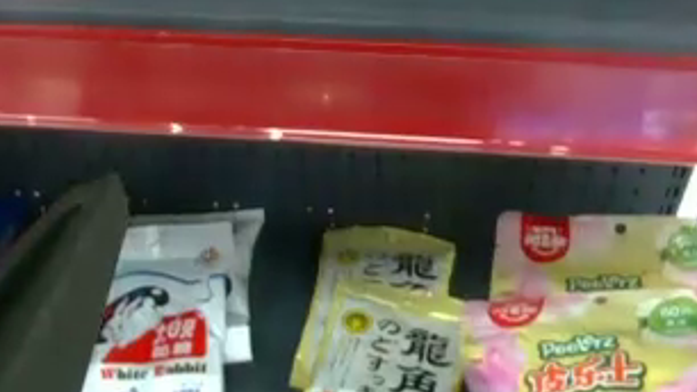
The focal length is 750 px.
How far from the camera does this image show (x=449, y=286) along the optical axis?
73.6cm

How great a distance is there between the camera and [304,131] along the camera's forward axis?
0.28m

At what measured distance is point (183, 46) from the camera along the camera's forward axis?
0.28 m

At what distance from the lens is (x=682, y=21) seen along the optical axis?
27.4 cm

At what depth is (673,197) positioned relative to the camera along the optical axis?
2.317ft

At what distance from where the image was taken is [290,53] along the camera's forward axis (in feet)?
0.90

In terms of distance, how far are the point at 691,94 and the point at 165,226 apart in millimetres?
531

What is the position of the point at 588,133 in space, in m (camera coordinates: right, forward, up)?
(0.089, 0.275, 0.023)

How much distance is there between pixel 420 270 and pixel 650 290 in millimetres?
289

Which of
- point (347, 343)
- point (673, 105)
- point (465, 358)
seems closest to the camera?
point (673, 105)

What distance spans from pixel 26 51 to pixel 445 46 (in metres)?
0.16

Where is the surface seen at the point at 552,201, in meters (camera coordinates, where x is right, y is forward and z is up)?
(0.198, 0.724, -0.007)

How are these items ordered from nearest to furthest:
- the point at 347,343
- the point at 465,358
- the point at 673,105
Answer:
the point at 673,105, the point at 465,358, the point at 347,343

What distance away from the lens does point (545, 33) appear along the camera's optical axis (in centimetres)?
27.2

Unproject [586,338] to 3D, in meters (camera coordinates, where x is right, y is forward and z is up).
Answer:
(0.155, 0.480, -0.093)

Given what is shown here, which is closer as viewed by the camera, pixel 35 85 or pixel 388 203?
pixel 35 85

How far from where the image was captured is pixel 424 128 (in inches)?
11.01

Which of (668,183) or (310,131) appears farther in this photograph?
(668,183)

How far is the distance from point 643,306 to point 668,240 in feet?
0.23

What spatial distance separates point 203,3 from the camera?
0.958ft

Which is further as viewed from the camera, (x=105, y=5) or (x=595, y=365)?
(x=595, y=365)

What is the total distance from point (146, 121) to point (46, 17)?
0.06 m
